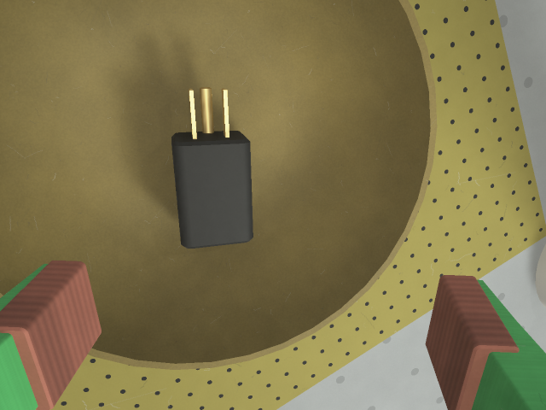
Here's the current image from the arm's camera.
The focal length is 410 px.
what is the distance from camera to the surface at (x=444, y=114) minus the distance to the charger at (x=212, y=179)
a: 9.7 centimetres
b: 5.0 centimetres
b: 5.0 centimetres

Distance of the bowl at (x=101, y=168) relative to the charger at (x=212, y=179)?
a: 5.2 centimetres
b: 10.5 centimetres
a: 5.2 centimetres

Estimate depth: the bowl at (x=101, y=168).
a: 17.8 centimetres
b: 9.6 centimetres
a: 17.8 centimetres

